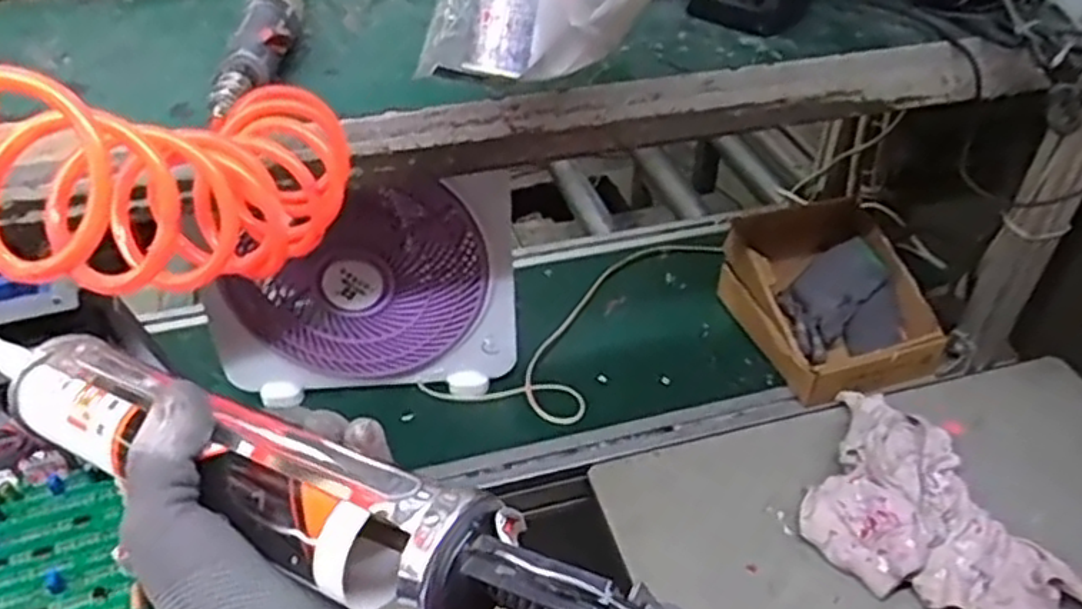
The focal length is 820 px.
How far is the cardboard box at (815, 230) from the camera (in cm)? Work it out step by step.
Endpoints: (761, 211), (880, 390)
Actual size ≈ 25.5 cm
Size in the image = √((880 - 761)² + (390 - 211)²) = 215 px
Distance = focal length × actual size / size in the image = 820 × 25.5 / 215 = 97.3 cm
